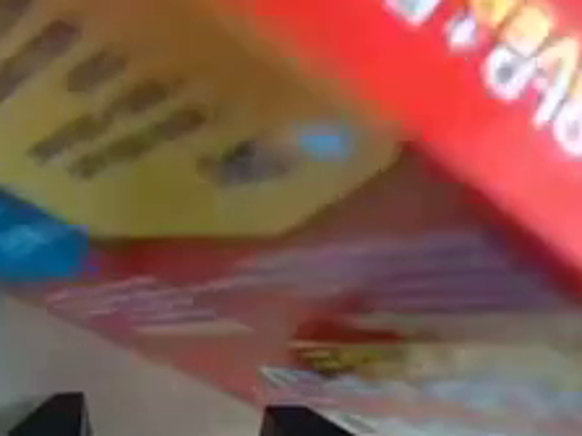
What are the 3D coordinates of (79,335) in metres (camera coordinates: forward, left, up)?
(0.109, 0.028, -0.016)

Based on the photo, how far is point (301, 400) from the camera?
10.6 cm

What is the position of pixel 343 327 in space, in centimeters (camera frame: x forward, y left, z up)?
(7.9, -0.4, -1.0)

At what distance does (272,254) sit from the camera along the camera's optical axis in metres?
0.069

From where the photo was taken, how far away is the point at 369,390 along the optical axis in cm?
9.2

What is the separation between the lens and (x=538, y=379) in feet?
0.244

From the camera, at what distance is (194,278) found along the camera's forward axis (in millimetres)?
79

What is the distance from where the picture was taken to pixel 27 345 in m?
0.104

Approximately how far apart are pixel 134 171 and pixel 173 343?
0.139 ft

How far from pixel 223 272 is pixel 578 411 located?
32 mm

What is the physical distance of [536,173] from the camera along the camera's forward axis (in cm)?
5.5

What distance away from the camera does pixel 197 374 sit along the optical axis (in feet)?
0.369

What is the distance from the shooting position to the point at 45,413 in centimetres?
9.4

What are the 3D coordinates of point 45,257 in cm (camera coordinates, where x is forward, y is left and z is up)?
(8.6, 2.6, -0.4)

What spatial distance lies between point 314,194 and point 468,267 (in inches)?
0.46

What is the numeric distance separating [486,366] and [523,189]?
0.083 ft

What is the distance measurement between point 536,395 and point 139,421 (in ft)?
0.181

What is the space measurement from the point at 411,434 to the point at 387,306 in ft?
0.118
